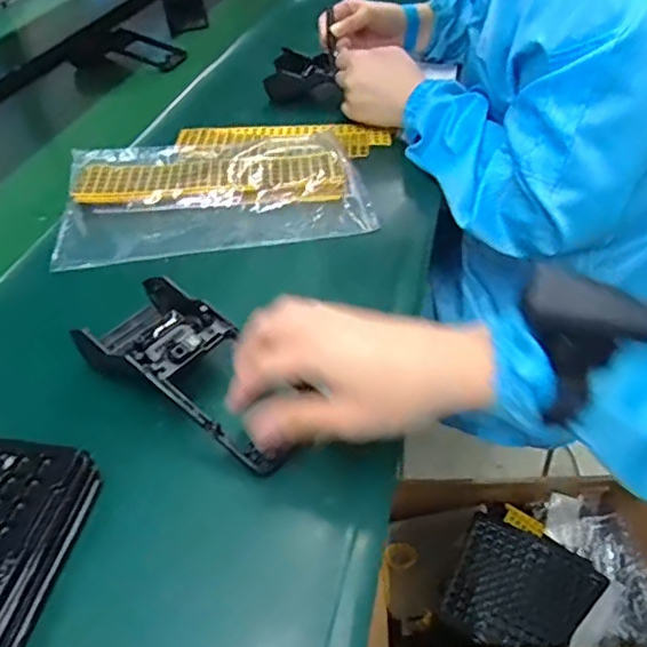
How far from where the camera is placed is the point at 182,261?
0.565 m

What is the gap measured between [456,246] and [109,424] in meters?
0.499

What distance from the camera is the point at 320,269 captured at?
56.8 centimetres

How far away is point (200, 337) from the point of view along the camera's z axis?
1.438 feet

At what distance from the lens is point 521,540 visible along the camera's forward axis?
34.59 inches

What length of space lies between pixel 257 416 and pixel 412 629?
0.618m

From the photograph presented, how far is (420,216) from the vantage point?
1.983 feet

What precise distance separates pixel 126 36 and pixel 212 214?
57.4 cm

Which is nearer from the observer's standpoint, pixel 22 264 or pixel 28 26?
pixel 22 264

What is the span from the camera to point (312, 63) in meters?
0.811

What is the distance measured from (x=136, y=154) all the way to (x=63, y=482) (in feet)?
1.455

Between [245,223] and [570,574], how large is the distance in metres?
0.642

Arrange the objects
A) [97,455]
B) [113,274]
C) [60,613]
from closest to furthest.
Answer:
[60,613]
[97,455]
[113,274]

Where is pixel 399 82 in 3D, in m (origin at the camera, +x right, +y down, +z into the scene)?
(0.084, -0.265, 0.700)

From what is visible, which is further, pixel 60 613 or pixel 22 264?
pixel 22 264

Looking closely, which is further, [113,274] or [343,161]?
[343,161]

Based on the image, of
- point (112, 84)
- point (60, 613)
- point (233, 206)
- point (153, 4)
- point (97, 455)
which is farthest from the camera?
point (153, 4)

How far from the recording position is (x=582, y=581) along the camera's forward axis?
847 mm

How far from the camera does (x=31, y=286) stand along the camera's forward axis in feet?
1.842

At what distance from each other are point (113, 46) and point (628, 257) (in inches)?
32.64

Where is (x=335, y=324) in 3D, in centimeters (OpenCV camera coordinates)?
(0.7, 0.0, 38.5)

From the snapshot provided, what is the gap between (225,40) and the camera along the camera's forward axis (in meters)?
1.174

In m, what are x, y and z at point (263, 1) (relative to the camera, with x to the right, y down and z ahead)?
(-0.117, -0.627, 1.238)
